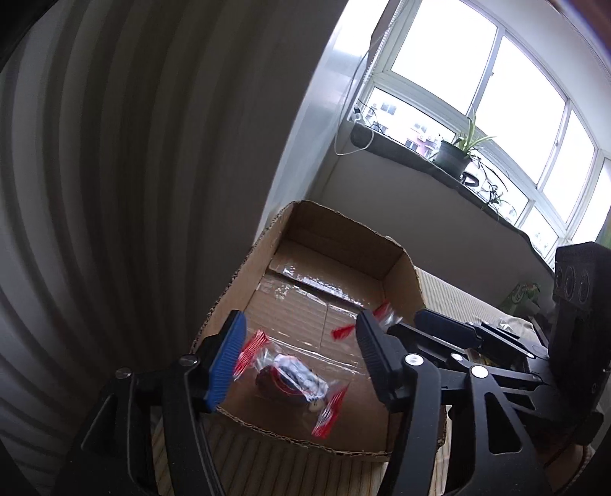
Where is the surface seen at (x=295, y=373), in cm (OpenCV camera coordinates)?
(-0.4, 7.9, 14.1)

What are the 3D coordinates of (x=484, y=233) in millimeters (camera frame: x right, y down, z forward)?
(723, -80, 719)

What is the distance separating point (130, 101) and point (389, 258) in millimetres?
338

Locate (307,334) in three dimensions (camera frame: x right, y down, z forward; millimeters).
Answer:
(6, 74, 208)

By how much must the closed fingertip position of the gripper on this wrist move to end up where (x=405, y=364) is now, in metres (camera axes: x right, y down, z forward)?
(0.036, 0.004, -0.061)

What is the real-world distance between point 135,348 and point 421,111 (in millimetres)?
1721

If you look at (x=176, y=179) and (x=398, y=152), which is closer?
(x=176, y=179)

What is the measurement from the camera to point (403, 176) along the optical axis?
70.6cm

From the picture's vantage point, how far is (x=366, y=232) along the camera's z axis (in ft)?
0.973

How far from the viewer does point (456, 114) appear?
3.555ft

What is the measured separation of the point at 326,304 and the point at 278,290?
5.5 cm

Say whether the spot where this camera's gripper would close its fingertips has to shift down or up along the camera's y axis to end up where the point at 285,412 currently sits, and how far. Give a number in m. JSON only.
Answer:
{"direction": "down", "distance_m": 0.078}

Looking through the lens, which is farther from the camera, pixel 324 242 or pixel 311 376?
pixel 324 242

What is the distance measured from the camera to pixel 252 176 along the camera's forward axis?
0.492 ft

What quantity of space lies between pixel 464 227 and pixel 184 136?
0.916 meters

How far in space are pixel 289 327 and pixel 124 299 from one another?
8.06 inches

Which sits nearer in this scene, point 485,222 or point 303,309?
point 303,309

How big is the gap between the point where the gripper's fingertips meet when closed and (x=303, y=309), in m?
0.103

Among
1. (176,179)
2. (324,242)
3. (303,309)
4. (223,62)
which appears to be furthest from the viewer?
(324,242)

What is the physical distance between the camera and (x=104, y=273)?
0.177 meters

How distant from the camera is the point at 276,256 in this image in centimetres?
27.5

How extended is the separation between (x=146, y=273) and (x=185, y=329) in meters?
0.096

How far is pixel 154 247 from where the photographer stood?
211 millimetres

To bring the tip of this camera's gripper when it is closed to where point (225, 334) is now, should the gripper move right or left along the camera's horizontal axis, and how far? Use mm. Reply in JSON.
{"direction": "left", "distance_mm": 33}

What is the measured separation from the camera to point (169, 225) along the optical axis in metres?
0.191

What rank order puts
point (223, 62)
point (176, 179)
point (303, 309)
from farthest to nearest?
point (303, 309)
point (176, 179)
point (223, 62)

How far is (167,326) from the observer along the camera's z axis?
0.291m
